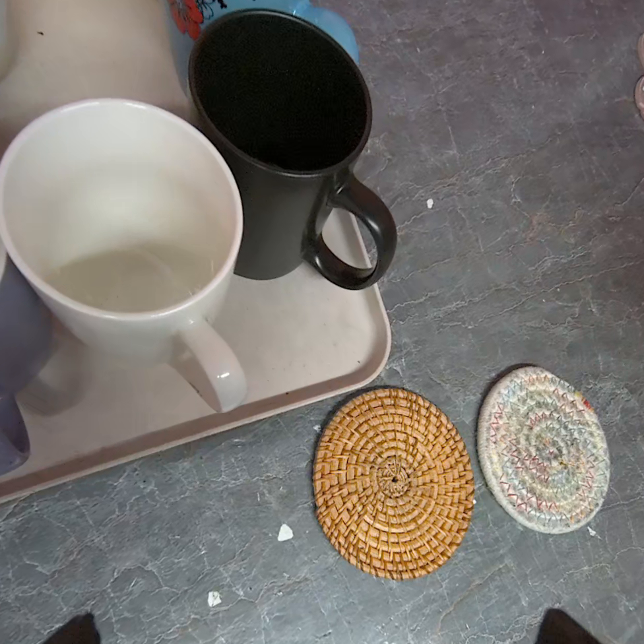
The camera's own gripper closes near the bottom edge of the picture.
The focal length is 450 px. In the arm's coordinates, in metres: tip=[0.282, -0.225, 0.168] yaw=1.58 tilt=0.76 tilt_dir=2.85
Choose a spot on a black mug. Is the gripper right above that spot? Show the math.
Black mug: pixel (280, 96)
Spot straight below the gripper: (233, 560)
Offset right in the image: about 0.009 m
Offset up in the image: about 0.227 m
Image right, in the arm's axes = (cos(yaw), sin(yaw)) = (cos(1.58), sin(1.58)) = (-0.009, 1.000)
Image up, in the arm's axes = (-sin(yaw), cos(yaw)) = (-1.000, -0.009)
Move = offset right * image right + offset up * image up = 0.009 * (-0.009, 1.000) + 0.227 * (-1.000, -0.009) = (-0.227, 0.007) m
Target = tip + move = (0.282, -0.225) + (-0.227, 0.007) = (0.055, -0.218) m
Length of the move = sqrt((-0.227)^2 + 0.007^2) = 0.227 m
Lined up (within 0.02 m)? 0.227 >= 0.02, so no
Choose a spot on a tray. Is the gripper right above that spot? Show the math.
Tray: pixel (306, 332)
Spot straight below the gripper: (233, 560)
Offset right in the image: about 0.039 m
Offset up in the image: about 0.125 m
Image right, in the arm's axes = (cos(yaw), sin(yaw)) = (cos(1.58), sin(1.58)) = (-0.009, 1.000)
Image up, in the arm's axes = (-sin(yaw), cos(yaw)) = (-1.000, -0.009)
Move = offset right * image right + offset up * image up = 0.039 * (-0.009, 1.000) + 0.125 * (-1.000, -0.009) = (-0.125, 0.038) m
Target = tip + move = (0.282, -0.225) + (-0.125, 0.038) = (0.157, -0.187) m
Length of the move = sqrt((-0.125)^2 + 0.038^2) = 0.131 m
Lined up (within 0.02 m)? 0.131 >= 0.02, so no
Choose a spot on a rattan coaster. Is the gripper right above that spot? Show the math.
Rattan coaster: pixel (394, 489)
Spot straight below the gripper: (233, 560)
Offset right in the image: about 0.094 m
Offset up in the image: about 0.035 m
Image right, in the arm's axes = (cos(yaw), sin(yaw)) = (cos(1.58), sin(1.58)) = (-0.009, 1.000)
Image up, in the arm's axes = (-sin(yaw), cos(yaw)) = (-1.000, -0.009)
Move = offset right * image right + offset up * image up = 0.094 * (-0.009, 1.000) + 0.035 * (-1.000, -0.009) = (-0.036, 0.094) m
Target = tip + move = (0.282, -0.225) + (-0.036, 0.094) = (0.246, -0.131) m
Length of the move = sqrt((-0.036)^2 + 0.094^2) = 0.101 m
Lined up (within 0.02 m)? 0.101 >= 0.02, so no
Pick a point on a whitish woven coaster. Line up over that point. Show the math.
Whitish woven coaster: pixel (540, 434)
Spot straight below the gripper: (233, 560)
Offset right in the image: about 0.206 m
Offset up in the image: about 0.070 m
Image right, in the arm's axes = (cos(yaw), sin(yaw)) = (cos(1.58), sin(1.58)) = (-0.009, 1.000)
Image up, in the arm's axes = (-sin(yaw), cos(yaw)) = (-1.000, -0.009)
Move = offset right * image right + offset up * image up = 0.206 * (-0.009, 1.000) + 0.070 * (-1.000, -0.009) = (-0.072, 0.205) m
Target = tip + move = (0.282, -0.225) + (-0.072, 0.205) = (0.210, -0.020) m
Length of the move = sqrt((-0.072)^2 + 0.205^2) = 0.217 m
Lined up already (within 0.02 m)? 0.217 >= 0.02, so no
